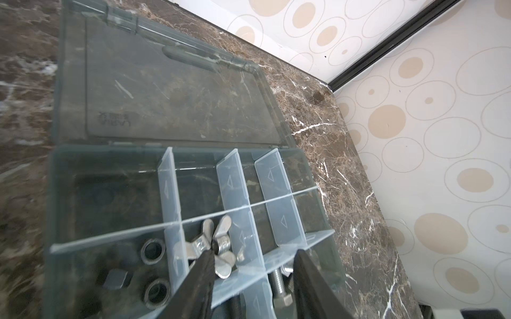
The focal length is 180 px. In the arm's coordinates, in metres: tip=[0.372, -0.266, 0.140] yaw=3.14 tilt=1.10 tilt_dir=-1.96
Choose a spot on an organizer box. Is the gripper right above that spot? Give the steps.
Organizer box: pixel (52, 193)
Spot straight below the gripper: (177, 265)
Offset right in the image ≈ -0.100 m
Offset up in the image ≈ 0.039 m
Image right, in the arm's axes = (cos(yaw), sin(yaw)) = (cos(3.14), sin(3.14)) = (-1.000, 0.002)
Image up, in the arm's axes = (-sin(yaw), cos(yaw)) = (-0.002, -1.000)
Move = offset right · image right + offset up · image up = -0.100 · (-1.000, 0.002) + 0.039 · (-0.002, -1.000) = (0.100, -0.039) m
Goal = tip + move = (0.372, -0.266) + (0.100, -0.039) = (0.472, -0.305) m
Distance to move = √(0.100² + (-0.039)²) = 0.107 m
Lined up (within 0.02 m)? 0.107 ≥ 0.02, so no
